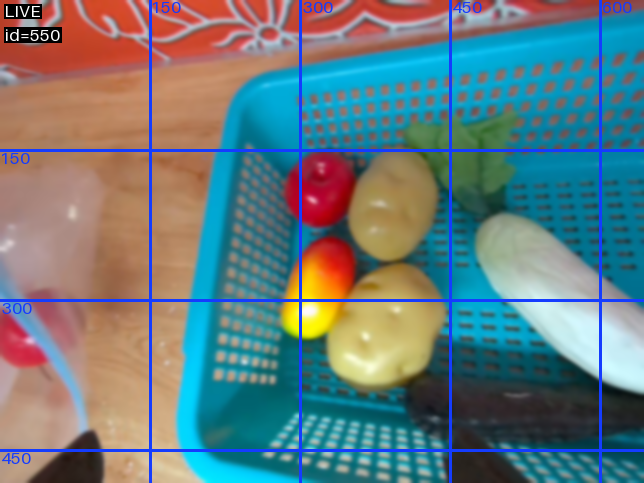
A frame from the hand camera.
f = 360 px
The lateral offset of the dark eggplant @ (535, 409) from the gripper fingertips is 16.1cm right.
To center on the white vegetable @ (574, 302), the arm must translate right.
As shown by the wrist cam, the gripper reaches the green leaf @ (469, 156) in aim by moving up.
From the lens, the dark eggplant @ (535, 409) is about 21.9cm away.
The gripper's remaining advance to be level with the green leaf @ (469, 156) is 21.3cm.
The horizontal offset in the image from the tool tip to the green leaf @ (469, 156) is 15.3cm right.
